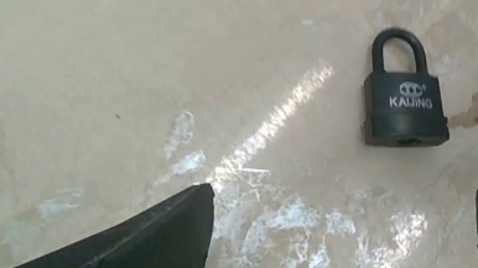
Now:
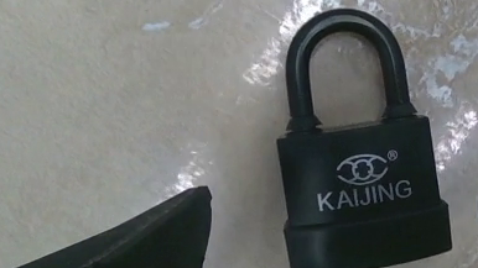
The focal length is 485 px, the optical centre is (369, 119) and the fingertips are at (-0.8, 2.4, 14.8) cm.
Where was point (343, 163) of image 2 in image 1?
[402, 85]
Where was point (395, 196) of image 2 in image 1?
[425, 106]
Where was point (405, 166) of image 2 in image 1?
[429, 93]
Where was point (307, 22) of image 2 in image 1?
[380, 33]
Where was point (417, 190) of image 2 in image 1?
[434, 107]
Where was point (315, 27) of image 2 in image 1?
[384, 35]
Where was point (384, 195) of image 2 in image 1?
[420, 104]
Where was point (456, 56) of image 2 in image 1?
[445, 64]
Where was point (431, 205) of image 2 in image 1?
[439, 116]
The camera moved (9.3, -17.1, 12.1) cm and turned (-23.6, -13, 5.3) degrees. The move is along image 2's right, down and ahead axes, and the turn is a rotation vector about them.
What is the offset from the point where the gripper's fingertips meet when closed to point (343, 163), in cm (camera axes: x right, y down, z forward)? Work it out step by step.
In image 1: (402, 85)
Lens distortion: small
With the camera's turn undone = (402, 85) rotated by (23.6, 13, -5.3) degrees = (515, -152)
Shift in y = -152 - 163 = -315 px
Pixels from centre = -152 - 119 = -271 px
Depth = (focal length * move down - pixels from centre * move ahead) / shift = (485 * (-17.1) - (-271) * 12.1) / (-315) = (-8293.5 - (-3279.1)) / (-315) = -5014.4 / (-315) = 15.9 cm
Right of the camera = (x - centre x) * depth / focal length = (343 - 369) * 15.9 / 485 = -0.9 cm
Down from the camera = (y - centre y) * depth / focal length = (163 - 119) * 15.9 / 485 = 1.4 cm
Offset = (right, down, depth) - fingertips = (-0.9, 1.4, 15.9) - (-0.8, 2.4, 14.8) = (-0.1, -1.0, 1.1) cm
Between the fingers? maybe
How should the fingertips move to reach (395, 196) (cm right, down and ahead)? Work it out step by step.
In image 1: (425, 106)
Lens distortion: small
With the camera's turn undone = (425, 106) rotated by (23.6, 13, -5.3) degrees = (544, -129)
Shift in y = -129 - 196 = -325 px
Pixels from centre = -129 - 119 = -248 px
Depth = (focal length * move down - pixels from centre * move ahead) / shift = (485 * (-17.1) - (-248) * 12.1) / (-325) = (-8293.5 - (-3000.8)) / (-325) = -5292.7 / (-325) = 16.3 cm
Right of the camera = (x - centre x) * depth / focal length = (395 - 369) * 16.3 / 485 = 0.9 cm
Down from the camera = (y - centre y) * depth / focal length = (196 - 119) * 16.3 / 485 = 2.6 cm
Offset = (right, down, depth) - fingertips = (0.9, 2.6, 16.3) - (-0.8, 2.4, 14.8) = (1.7, 0.2, 1.5) cm
Between the fingers? maybe
